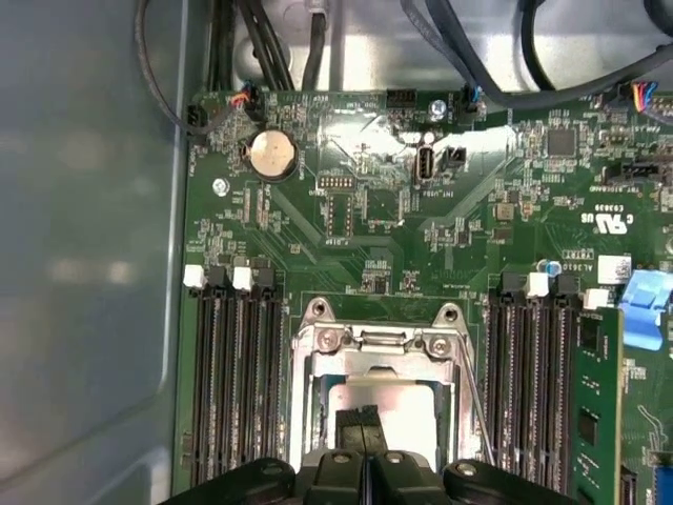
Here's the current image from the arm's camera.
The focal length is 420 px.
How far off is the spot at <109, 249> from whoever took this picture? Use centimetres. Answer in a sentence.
The distance between the lens and the spot at <109, 249> is 14 cm.
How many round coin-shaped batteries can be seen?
There is one round coin-shaped battery.
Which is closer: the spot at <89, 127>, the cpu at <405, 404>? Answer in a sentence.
Between the spot at <89, 127> and the cpu at <405, 404>, the lens is nearest to the spot at <89, 127>.
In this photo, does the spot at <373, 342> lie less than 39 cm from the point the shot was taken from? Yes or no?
Yes
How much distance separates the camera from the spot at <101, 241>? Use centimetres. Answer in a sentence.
Measured from the camera, the spot at <101, 241> is 14 cm away.
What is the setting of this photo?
It shows the inside of a metal computer case, with a green circuit board mounted in it.
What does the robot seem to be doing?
It seems to be working on the processor in its socket, perhaps to remove or install it.
